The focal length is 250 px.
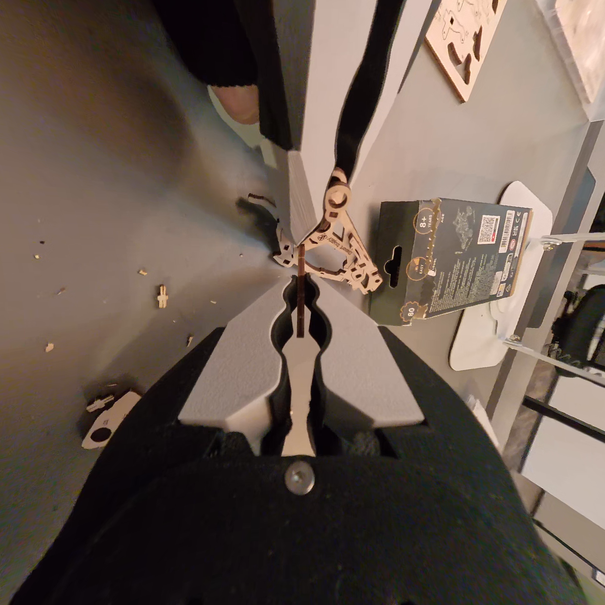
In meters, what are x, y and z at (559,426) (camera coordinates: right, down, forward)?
(3.411, 1.648, 3.374)

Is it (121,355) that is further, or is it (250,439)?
(121,355)

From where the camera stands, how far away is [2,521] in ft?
0.382

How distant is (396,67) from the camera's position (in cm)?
9.1

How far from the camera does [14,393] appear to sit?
10.8cm

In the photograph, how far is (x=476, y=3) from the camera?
0.183 metres

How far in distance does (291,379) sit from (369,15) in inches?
7.11

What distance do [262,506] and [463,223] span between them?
0.743 ft

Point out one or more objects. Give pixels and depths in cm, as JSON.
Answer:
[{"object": "thin pin", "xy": [301, 294], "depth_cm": 13.0}]

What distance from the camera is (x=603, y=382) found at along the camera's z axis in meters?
0.247

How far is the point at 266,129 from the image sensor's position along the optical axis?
0.250 feet

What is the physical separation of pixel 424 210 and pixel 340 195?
92mm

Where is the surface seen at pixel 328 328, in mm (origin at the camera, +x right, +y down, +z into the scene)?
(10, 10, 94)

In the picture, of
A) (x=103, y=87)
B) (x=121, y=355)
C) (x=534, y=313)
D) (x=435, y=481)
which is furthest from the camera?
(x=534, y=313)

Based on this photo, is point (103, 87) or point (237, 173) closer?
point (103, 87)

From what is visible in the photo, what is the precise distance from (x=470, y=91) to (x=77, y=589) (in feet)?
1.039

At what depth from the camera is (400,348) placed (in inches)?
3.34

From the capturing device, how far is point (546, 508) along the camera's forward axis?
3.688m
